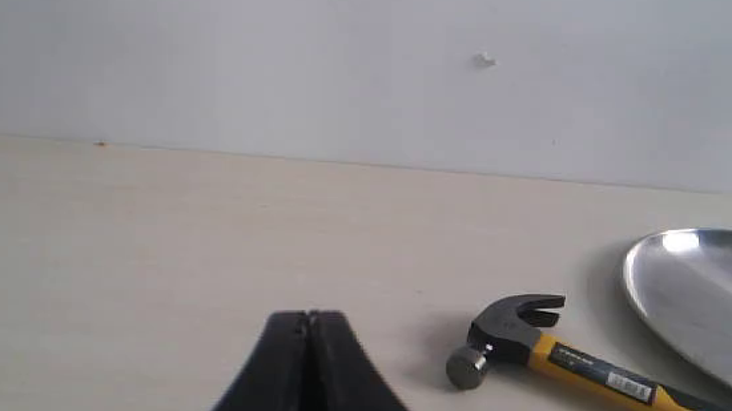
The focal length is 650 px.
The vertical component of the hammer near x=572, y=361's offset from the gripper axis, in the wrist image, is 0.17 m down.
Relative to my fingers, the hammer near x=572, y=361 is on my right.
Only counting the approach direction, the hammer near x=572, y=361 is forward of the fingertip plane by 0.24 m.
